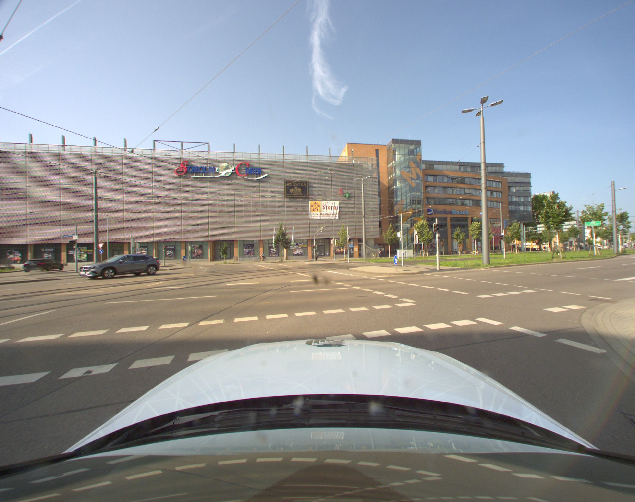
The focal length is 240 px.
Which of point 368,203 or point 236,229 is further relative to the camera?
point 368,203

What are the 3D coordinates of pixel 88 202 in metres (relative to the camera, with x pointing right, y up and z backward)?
(-46.12, 9.10, -46.84)

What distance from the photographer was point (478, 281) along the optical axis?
1051cm

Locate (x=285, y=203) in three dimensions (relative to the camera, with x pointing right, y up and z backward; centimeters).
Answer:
(-810, 1015, -5283)

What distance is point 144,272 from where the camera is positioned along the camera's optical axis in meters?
17.5

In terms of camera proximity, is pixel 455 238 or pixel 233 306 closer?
pixel 233 306

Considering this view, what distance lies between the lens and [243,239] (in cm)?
5098

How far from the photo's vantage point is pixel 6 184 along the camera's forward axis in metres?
44.4

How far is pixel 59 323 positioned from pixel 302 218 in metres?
49.1

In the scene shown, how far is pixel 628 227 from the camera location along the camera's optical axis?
32.8 meters

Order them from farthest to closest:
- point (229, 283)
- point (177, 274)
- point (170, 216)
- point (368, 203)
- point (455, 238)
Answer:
point (455, 238) → point (368, 203) → point (170, 216) → point (177, 274) → point (229, 283)

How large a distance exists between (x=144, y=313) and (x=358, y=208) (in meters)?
52.2

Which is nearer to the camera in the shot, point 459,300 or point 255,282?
point 459,300

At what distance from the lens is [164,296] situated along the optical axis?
8.15 meters

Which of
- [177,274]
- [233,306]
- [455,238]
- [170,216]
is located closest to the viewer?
[233,306]

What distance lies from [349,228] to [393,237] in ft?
36.3

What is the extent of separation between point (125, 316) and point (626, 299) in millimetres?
13097

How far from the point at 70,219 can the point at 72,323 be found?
197 feet

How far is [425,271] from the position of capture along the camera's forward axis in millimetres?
14769

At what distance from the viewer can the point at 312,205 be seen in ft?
176

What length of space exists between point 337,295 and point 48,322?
693 centimetres

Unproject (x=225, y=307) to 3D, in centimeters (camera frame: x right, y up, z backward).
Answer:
(-252, -150, -619)

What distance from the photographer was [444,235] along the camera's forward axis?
6599 cm
